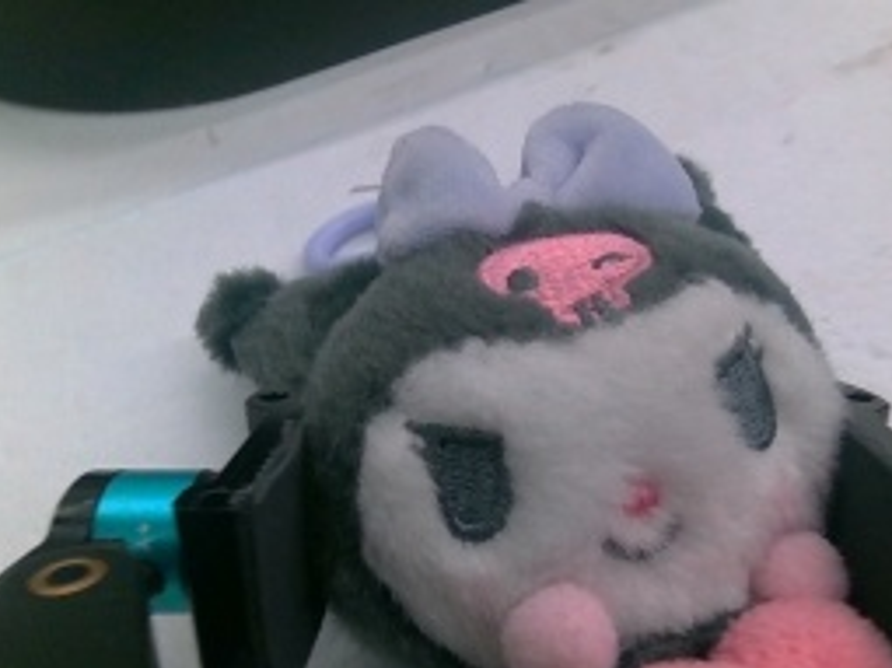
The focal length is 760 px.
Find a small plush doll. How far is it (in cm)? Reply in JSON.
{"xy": [554, 372], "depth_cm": 7.4}
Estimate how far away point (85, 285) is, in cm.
14.1
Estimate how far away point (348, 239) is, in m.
0.148
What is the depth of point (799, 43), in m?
0.183
